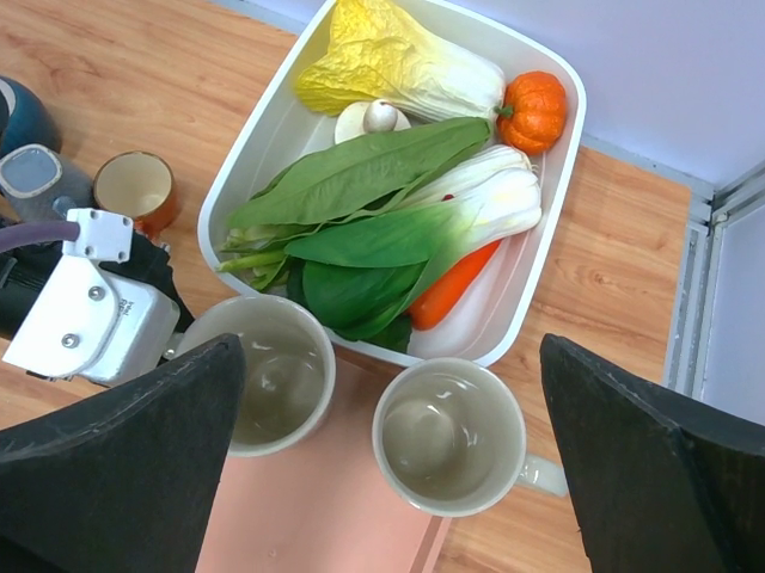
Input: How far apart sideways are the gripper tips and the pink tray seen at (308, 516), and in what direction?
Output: 6 cm left.
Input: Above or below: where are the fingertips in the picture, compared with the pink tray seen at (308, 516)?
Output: Above.
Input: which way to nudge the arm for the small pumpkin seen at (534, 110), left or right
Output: Right.
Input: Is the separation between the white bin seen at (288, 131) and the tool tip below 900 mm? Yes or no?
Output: Yes.
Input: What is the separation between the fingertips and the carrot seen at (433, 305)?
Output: Roughly 30 cm.
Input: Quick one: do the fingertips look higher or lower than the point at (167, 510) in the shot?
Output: Higher.
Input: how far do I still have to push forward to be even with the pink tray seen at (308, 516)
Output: Roughly 4 cm.
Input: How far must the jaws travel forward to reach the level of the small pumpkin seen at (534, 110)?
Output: Roughly 36 cm.
